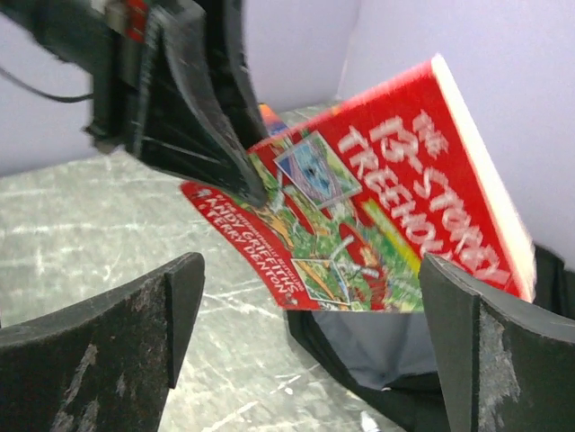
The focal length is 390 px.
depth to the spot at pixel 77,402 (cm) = 7.8
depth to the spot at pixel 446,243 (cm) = 20.1
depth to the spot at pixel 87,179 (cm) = 66.9
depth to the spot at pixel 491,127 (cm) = 60.9
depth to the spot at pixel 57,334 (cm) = 7.6
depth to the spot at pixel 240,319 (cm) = 51.8
